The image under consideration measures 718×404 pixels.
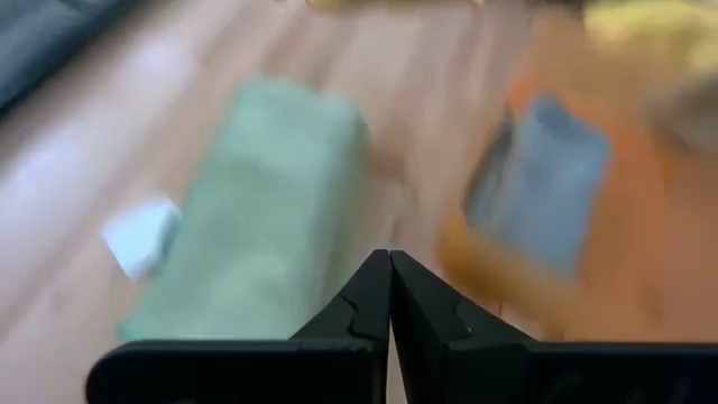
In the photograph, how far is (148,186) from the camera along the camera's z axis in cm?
23.4

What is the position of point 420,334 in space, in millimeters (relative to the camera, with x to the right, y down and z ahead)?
(11, 25, 71)

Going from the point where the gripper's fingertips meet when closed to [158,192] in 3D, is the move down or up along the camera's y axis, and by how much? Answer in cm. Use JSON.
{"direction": "up", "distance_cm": 2.7}

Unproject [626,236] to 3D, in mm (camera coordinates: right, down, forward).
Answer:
(206, 24, 280)

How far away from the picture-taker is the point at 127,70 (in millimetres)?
277

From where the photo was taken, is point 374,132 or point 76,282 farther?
point 374,132

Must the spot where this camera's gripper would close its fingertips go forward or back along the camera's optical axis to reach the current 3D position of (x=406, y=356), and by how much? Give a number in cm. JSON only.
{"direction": "back", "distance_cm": 2.7}

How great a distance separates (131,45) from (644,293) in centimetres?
43.4

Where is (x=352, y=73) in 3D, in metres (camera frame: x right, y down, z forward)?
(-0.008, -0.115, 0.317)

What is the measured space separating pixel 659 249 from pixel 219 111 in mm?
354

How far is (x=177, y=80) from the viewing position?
281 mm

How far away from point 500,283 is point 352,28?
10.49 inches

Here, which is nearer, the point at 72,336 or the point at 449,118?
the point at 72,336

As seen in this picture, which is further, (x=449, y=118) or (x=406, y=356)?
(x=449, y=118)

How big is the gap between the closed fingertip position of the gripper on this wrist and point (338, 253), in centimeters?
12.7

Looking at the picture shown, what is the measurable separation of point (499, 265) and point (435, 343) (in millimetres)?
191

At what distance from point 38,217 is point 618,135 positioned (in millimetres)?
454

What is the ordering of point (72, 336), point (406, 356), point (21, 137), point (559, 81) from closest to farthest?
point (406, 356)
point (72, 336)
point (21, 137)
point (559, 81)

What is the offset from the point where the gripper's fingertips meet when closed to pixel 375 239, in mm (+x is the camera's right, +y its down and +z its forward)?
(-1, 4, 134)

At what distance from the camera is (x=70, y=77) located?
0.265 metres

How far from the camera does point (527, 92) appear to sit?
34.4 cm

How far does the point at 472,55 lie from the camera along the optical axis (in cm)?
35.8

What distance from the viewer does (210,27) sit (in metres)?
0.316

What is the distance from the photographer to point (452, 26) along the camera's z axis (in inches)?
14.83

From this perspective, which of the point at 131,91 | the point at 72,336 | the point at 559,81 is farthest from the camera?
the point at 559,81

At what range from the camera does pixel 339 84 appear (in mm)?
308

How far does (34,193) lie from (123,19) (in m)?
0.170
